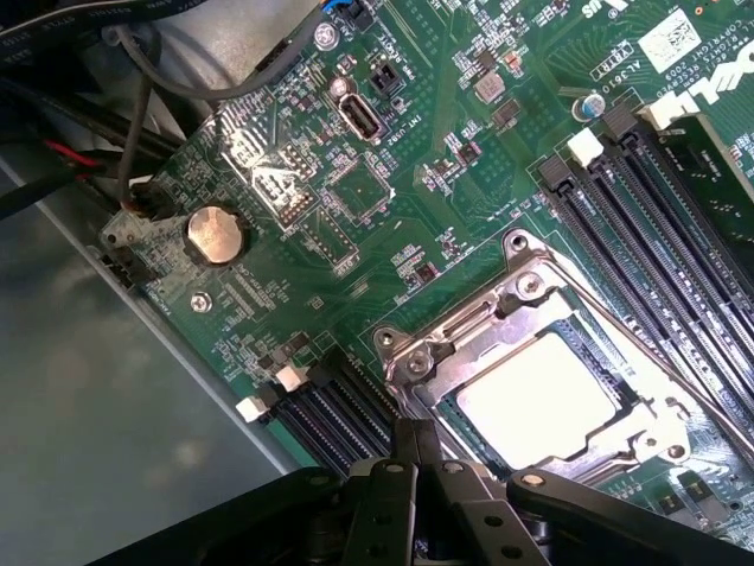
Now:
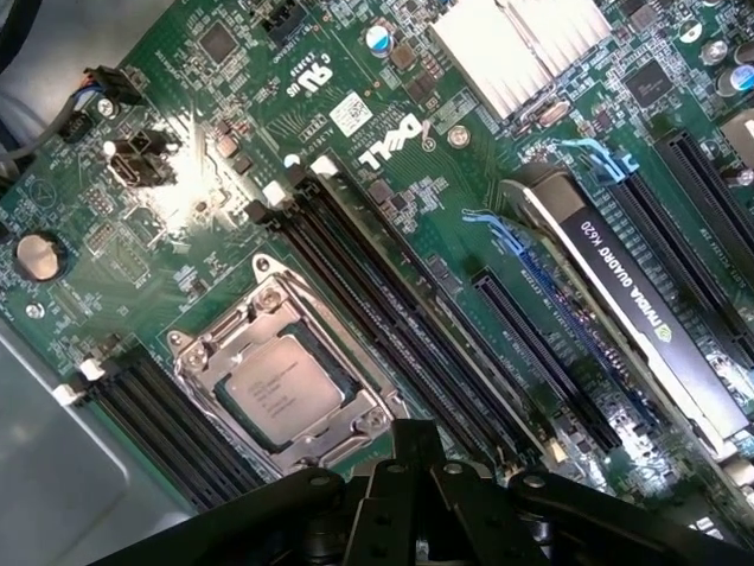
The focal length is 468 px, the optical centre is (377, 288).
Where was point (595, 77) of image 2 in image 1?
out of view
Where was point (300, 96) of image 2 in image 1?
[600, 17]
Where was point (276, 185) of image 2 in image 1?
[592, 136]
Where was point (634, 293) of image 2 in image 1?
out of view
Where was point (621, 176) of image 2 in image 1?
out of view
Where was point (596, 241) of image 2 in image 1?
out of view
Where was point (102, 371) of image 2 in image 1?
[302, 381]
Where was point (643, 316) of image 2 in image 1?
out of view
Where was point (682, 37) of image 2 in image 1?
out of view
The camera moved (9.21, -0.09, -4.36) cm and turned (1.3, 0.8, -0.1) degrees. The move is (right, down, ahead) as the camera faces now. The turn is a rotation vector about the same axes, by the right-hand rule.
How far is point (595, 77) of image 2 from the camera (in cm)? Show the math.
Same point in image 1: out of view, so can't triangulate
Depth ~ 16.5 cm
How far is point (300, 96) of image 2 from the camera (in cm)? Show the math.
Same point in image 1: (600, 17)
Lens distortion: small
With the camera's turn undone = (600, 17) rotated by (-1.3, -0.8, 0.1) degrees = (590, 33)
Shift in x = 590 - 300 = 290 px
Pixels from centre = 590 - 377 = 213 px
Depth = (focal length * move right - pixels from centre * move ahead) / shift = (468 * 9.21 - 213 * (-4.36)) / 290 = (4310.28 - (-928.68)) / 290 = 5238.96 / 290 = 18.1 cm
